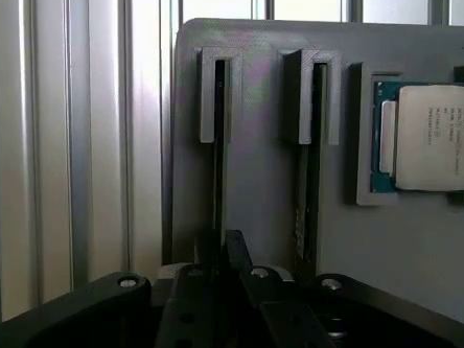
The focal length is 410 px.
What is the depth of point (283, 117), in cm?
17.0
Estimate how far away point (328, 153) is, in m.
0.172
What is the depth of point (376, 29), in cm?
17.3
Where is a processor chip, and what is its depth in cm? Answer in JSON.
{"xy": [442, 119], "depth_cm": 16.0}
